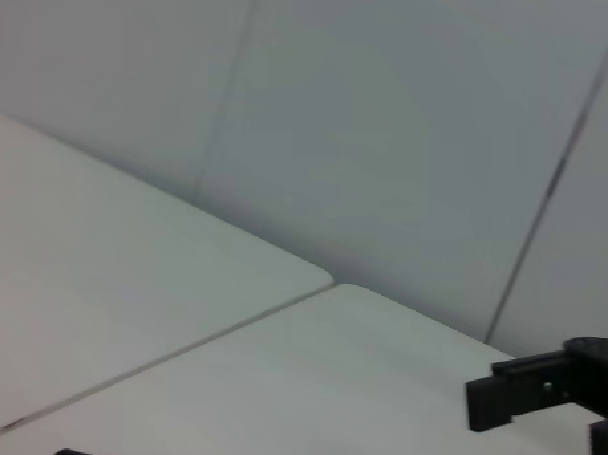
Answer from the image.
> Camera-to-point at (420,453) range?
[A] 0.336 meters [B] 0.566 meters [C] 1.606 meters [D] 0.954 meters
B
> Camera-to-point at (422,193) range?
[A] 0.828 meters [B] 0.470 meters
A
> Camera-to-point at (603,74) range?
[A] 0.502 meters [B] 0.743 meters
B
